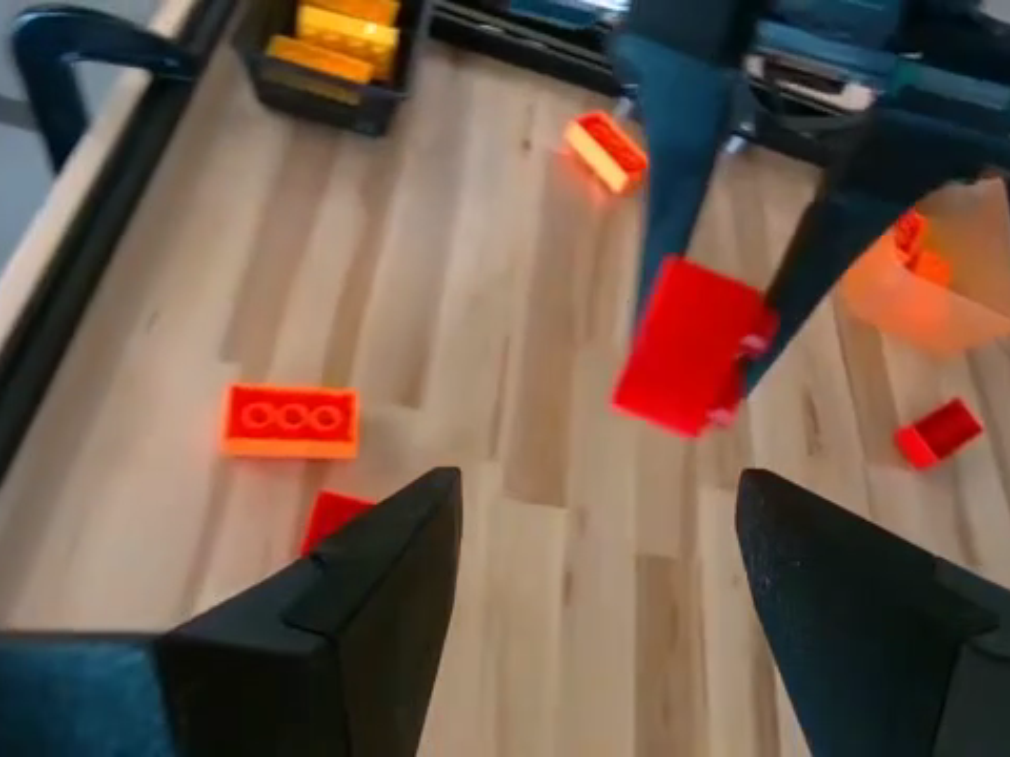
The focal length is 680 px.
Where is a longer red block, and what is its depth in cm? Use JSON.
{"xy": [710, 324], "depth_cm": 14.4}
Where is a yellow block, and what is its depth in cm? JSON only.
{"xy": [318, 59], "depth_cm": 46.7}
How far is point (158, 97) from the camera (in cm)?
42.1
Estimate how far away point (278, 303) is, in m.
0.399
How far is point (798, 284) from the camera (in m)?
0.192
